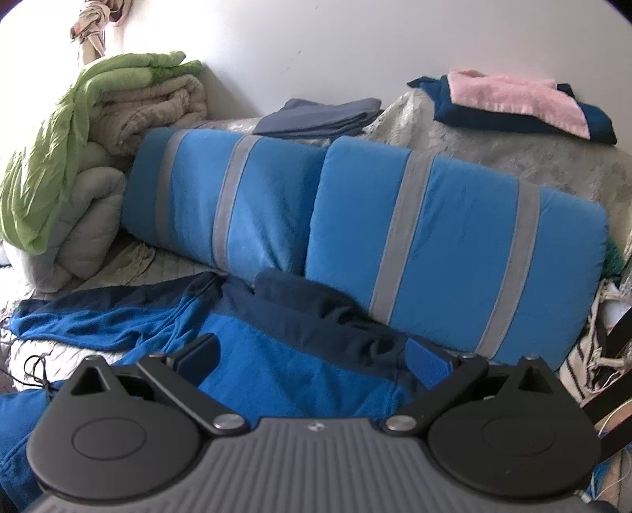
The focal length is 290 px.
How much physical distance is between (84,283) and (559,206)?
106.1 cm

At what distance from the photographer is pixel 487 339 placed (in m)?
0.443

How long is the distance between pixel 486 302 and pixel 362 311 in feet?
0.738

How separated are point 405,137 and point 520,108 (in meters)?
0.246

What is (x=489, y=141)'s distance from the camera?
0.458 metres

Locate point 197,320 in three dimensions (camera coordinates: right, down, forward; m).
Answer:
(-0.222, 0.105, 0.531)

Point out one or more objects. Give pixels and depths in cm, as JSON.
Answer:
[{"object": "blue garment", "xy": [252, 367], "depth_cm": 44.1}]

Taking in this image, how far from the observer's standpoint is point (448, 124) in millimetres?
465

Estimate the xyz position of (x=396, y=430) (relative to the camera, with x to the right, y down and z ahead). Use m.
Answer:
(0.017, 0.035, 0.053)

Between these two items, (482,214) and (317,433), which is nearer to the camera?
(317,433)

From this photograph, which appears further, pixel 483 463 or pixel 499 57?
pixel 499 57

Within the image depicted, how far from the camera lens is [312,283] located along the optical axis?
531mm

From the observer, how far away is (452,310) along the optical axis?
0.462 metres

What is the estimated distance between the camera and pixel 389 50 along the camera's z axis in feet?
1.971

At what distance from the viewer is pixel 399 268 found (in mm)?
489

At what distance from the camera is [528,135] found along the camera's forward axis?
406 mm

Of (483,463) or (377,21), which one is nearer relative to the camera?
(483,463)

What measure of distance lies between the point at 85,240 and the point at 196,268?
33.6cm
